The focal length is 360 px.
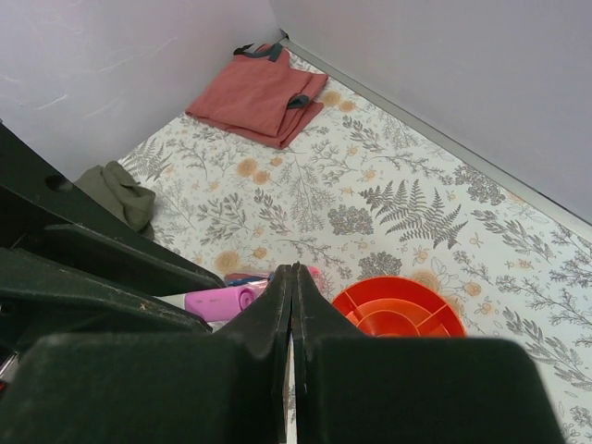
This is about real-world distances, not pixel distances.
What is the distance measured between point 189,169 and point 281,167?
18.7 centimetres

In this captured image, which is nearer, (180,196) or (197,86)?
(180,196)

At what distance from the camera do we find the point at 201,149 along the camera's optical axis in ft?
2.31

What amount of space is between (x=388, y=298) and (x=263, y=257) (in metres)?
0.21

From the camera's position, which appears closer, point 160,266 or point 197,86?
point 160,266

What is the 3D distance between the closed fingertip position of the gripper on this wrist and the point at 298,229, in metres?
0.41

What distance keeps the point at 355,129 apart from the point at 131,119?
1.563 ft

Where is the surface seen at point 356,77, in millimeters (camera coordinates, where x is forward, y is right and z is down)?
(693, 115, -285)

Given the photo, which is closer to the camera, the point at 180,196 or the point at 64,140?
the point at 180,196

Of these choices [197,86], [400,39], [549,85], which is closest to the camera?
[549,85]

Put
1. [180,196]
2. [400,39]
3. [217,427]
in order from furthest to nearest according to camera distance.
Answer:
[180,196], [400,39], [217,427]

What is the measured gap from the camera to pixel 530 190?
0.50 meters

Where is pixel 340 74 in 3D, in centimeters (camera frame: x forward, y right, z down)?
(71.2, 8.7, -29.8)

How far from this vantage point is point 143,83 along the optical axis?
0.73 meters

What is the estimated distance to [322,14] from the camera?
2.140ft

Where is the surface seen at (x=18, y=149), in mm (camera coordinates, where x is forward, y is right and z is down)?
(141, -109, -30)

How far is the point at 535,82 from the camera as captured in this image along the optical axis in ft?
1.33

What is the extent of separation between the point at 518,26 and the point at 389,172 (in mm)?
241

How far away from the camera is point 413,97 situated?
594mm

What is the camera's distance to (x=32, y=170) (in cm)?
14.1

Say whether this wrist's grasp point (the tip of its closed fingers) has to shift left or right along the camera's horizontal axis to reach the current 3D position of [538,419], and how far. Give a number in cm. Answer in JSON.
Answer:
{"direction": "right", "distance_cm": 2.1}

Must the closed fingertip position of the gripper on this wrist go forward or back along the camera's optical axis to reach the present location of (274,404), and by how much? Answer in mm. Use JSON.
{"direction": "back", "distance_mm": 91}

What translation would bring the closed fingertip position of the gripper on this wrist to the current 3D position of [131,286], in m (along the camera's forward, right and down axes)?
(0.008, -0.070, 0.007)

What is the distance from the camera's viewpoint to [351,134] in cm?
61.9

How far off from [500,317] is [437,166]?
0.763 feet

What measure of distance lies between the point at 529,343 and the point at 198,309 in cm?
41.1

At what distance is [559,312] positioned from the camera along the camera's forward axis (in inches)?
16.15
